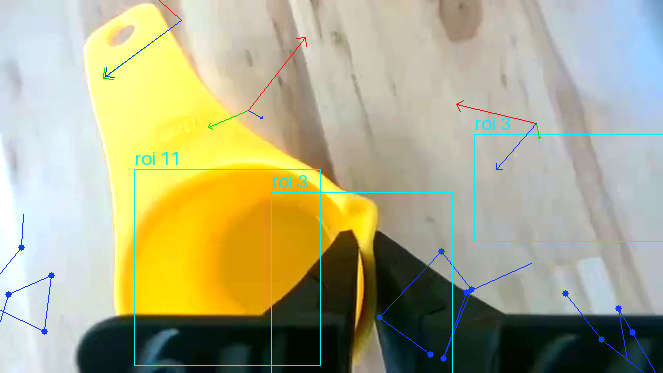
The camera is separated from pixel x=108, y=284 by 13.1 cm.
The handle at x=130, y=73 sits 10.5 cm from the camera.
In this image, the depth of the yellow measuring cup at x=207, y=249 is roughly 11.5 cm.
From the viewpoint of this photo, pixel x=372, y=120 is 13.2 cm away.
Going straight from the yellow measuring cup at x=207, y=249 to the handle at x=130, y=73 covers 6.2 cm.
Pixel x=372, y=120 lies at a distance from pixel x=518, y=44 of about 6.5 cm.
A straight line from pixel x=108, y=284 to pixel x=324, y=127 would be 10.5 cm long.
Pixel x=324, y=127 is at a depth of 13.2 cm.
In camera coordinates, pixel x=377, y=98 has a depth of 13.2 cm.
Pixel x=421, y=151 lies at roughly 13.0 cm from the camera.
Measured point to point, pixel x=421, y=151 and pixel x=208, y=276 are 9.0 cm apart.
